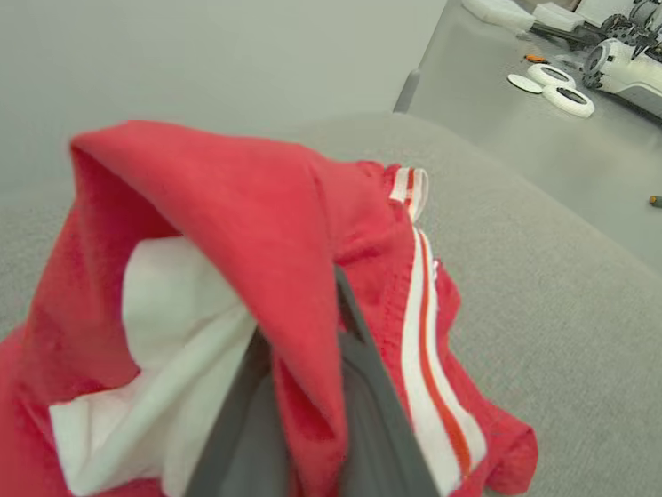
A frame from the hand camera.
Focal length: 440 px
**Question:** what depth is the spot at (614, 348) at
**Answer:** 12.7 in

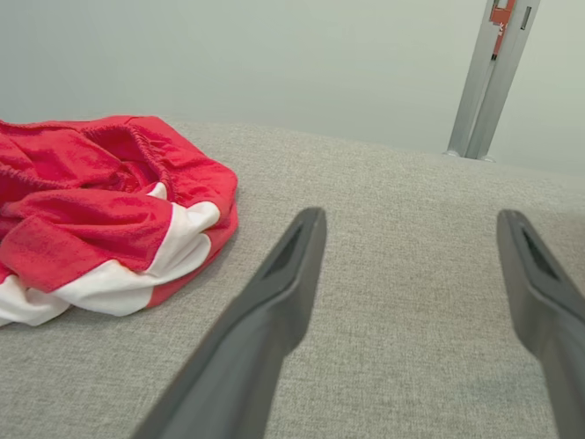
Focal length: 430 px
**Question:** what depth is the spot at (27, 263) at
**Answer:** 9.0 in

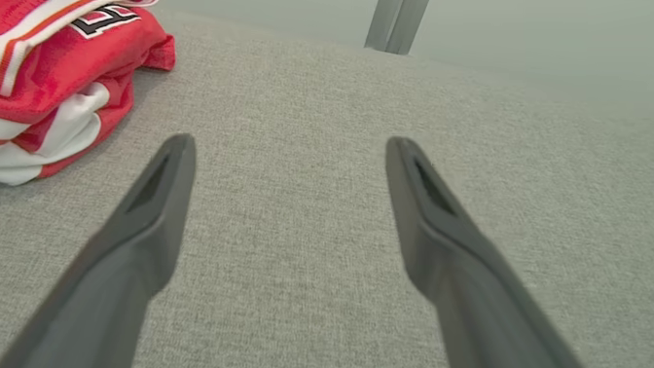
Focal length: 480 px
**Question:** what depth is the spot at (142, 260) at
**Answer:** 3.0 in

